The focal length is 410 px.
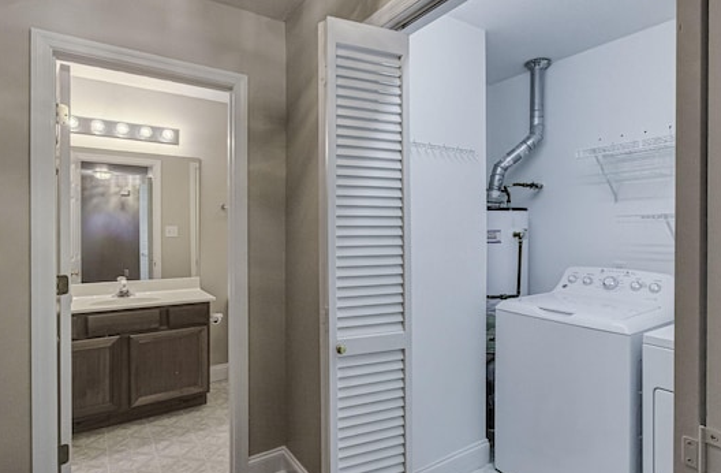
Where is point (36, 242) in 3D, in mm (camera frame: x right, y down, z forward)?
(-1375, 29, 1817)

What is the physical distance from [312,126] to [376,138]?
0.64 metres

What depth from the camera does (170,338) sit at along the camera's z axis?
314cm

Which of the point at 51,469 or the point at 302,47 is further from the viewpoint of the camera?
the point at 302,47

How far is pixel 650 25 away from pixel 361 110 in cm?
206

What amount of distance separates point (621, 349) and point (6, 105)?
278 cm

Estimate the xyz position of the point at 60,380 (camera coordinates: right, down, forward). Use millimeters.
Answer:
(-1341, 649, 1885)

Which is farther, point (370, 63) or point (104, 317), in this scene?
point (104, 317)

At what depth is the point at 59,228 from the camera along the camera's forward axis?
6.31ft

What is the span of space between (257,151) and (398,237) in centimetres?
112

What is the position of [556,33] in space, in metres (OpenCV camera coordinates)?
(1.22, -1.26, 2.55)

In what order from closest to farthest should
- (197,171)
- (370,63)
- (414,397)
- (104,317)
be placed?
(370,63) → (414,397) → (104,317) → (197,171)

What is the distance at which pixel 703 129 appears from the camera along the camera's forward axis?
24.1 inches

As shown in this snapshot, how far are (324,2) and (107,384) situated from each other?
2.82 m

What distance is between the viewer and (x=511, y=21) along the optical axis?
7.90ft

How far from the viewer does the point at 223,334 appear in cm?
397

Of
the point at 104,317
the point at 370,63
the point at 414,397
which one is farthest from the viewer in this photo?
the point at 104,317

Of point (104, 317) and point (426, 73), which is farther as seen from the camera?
point (104, 317)

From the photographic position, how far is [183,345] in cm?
320

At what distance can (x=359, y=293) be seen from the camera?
156cm

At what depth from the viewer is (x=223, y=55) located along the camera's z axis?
2282mm

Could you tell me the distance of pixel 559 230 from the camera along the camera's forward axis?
2938 millimetres

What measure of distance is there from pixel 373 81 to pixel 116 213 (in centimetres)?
280
